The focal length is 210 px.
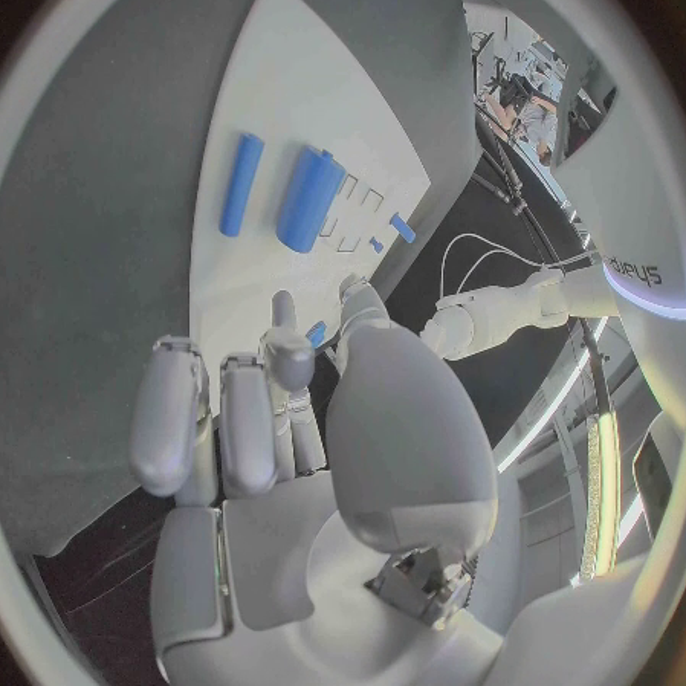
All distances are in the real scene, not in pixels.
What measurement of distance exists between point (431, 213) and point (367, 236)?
339 millimetres

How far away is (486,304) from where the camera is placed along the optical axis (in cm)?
39.2

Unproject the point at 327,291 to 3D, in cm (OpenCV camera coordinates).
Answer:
(-2.4, -6.7, 32.8)

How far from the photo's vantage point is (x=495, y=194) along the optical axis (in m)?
0.59

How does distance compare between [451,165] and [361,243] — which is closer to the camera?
[361,243]

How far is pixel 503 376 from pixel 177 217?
1257mm

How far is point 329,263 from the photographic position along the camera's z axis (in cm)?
26.9

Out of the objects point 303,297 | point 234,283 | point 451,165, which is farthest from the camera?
point 451,165

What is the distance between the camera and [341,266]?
0.30m

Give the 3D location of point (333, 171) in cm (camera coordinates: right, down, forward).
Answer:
(-0.5, -9.4, 12.4)

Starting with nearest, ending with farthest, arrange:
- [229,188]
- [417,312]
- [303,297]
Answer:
[229,188] < [303,297] < [417,312]

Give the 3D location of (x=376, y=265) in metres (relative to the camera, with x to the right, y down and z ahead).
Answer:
(0.073, -0.134, 0.433)

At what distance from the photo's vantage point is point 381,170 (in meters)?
0.21

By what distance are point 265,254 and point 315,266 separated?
3.46 inches

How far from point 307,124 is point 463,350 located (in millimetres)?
436

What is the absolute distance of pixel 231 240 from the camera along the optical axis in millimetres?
130

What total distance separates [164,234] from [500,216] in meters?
0.93

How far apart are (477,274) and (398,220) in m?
0.66

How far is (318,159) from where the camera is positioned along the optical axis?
118 mm

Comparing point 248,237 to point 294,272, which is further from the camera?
point 294,272

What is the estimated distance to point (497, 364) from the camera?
2.971 ft

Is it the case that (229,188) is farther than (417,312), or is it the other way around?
(417,312)

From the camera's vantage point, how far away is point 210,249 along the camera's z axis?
0.397 ft
